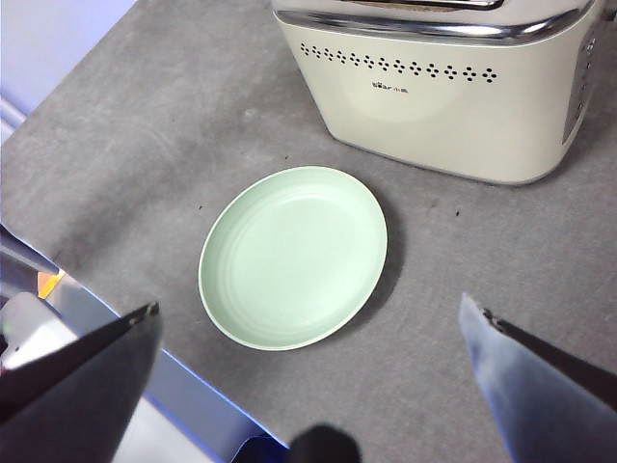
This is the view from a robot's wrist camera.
Prompt: Sweeping right in the camera image, does the gripper travel away from or toward the toaster?
Response: Toward.

Prompt: One statement says the toaster is right of the image centre; another says it is left. Which should be accepted, the first or the second?
Response: The first.

